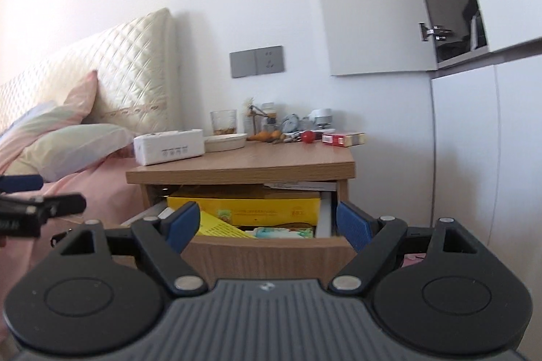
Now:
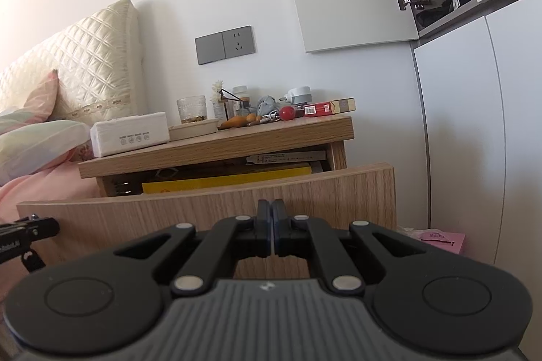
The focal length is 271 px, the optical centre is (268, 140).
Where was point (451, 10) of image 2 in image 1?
[469, 50]
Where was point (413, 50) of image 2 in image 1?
[431, 81]
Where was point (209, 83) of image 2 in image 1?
[240, 96]
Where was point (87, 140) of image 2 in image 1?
[128, 144]
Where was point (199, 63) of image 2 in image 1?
[233, 76]
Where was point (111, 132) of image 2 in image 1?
[155, 145]
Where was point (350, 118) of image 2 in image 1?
[354, 162]
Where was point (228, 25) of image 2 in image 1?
[261, 43]
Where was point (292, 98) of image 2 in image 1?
[315, 118]
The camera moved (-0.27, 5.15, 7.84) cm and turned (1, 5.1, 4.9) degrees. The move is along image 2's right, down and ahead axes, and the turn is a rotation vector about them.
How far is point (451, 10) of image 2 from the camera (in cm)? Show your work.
Same point in image 1: (469, 50)
Lens distortion: too large to triangulate
Depth by eye ≈ 51.4 cm
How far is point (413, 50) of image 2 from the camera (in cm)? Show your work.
Same point in image 1: (431, 81)
Lens distortion: too large to triangulate
Depth by eye ≈ 68.8 cm
